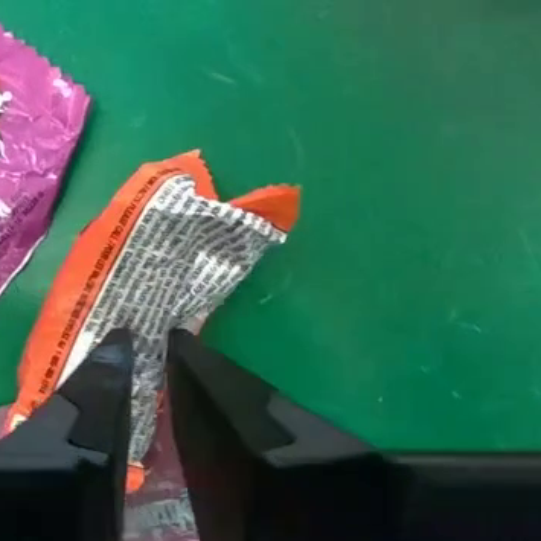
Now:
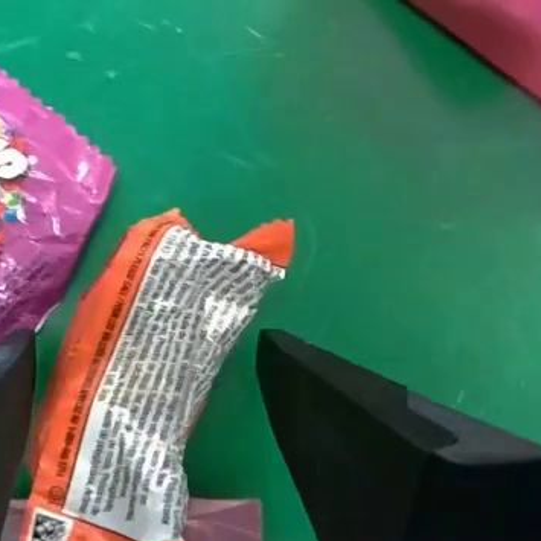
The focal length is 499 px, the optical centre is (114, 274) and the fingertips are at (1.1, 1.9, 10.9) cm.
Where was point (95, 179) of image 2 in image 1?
[69, 110]
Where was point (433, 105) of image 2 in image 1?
out of view
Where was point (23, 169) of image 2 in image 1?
out of view
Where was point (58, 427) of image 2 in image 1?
[45, 349]
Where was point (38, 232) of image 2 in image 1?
[17, 169]
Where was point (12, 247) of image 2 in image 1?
out of view
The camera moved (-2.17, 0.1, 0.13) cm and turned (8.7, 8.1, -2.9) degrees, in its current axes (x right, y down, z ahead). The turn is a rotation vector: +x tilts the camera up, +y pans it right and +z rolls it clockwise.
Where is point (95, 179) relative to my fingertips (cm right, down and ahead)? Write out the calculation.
Match in image 1: (69, 110)
Lens distortion: small
Corrected for the turn = (69, 110) rotated by (-8.7, -8.1, 2.9) degrees = (6, 184)
Shift in x = 6 - 95 = -89 px
Pixels from centre = 6 - 114 = -108 px
Depth = (focal length * move right - pixels from centre * move ahead) / shift = (499 * (-2.17) - (-108) * 0.13) / (-89) = (-1082.83 - (-14.04)) / (-89) = -1068.79 / (-89) = 12.0 cm
Right of the camera = (x - centre x) * depth / focal length = (95 - 114) * 12.0 / 499 = -0.5 cm
Down from the camera = (y - centre y) * depth / focal length = (179 - 274) * 12.0 / 499 = -2.3 cm
From the fingertips = (right, down, depth) - fingertips = (-0.5, -2.3, 12.0) - (1.1, 1.9, 10.9) = (-1.6, -4.2, 1.1) cm
Is that point where the fingertips would close? no
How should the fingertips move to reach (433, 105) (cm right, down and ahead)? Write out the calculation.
Match in image 1: out of view, so can't triangulate
Depth by eye: about 12.6 cm
Right of the camera = (x - centre x) * depth / focal length = (433 - 114) * 12.6 / 499 = 8.1 cm
Down from the camera = (y - centre y) * depth / focal length = (105 - 274) * 12.6 / 499 = -4.3 cm
From the fingertips = (right, down, depth) - fingertips = (8.1, -4.3, 12.6) - (1.1, 1.9, 10.9) = (7.0, -6.2, 1.7) cm
Is that point where the fingertips would close? no
